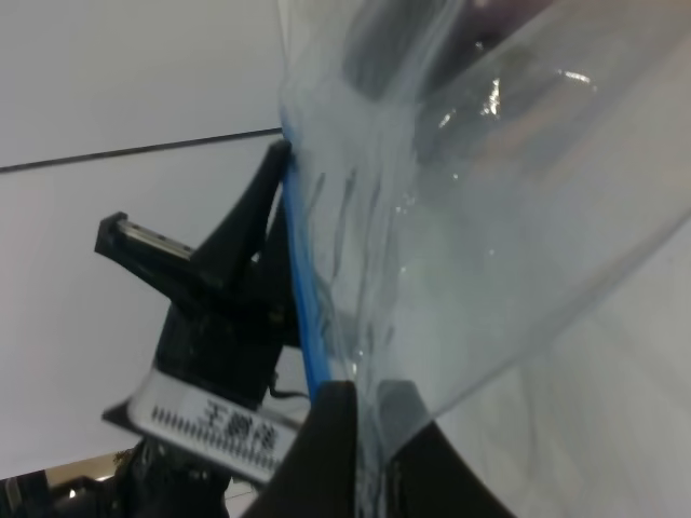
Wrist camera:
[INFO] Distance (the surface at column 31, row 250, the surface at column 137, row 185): 104 millimetres
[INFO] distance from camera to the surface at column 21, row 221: 553 millimetres
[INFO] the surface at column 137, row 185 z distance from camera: 570 millimetres
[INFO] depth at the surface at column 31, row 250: 558 millimetres
